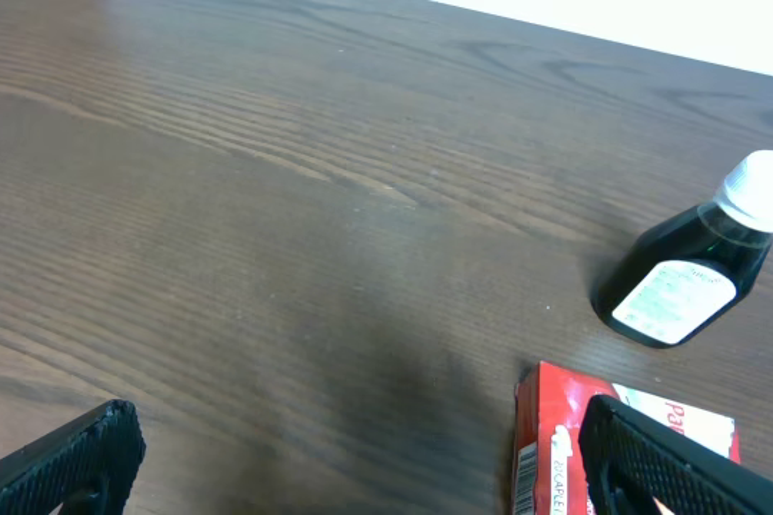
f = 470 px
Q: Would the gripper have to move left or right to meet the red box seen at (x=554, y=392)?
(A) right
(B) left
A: A
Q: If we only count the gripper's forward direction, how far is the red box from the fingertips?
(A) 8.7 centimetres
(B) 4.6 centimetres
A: A
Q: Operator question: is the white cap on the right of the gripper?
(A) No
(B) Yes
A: B
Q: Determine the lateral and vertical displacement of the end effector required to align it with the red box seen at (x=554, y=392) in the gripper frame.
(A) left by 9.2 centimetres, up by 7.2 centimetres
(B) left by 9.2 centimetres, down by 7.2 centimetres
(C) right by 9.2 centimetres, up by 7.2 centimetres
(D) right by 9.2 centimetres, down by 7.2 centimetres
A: D
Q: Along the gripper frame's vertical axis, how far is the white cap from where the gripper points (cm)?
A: up by 1.4 centimetres
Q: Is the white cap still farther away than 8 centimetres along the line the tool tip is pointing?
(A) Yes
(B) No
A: A
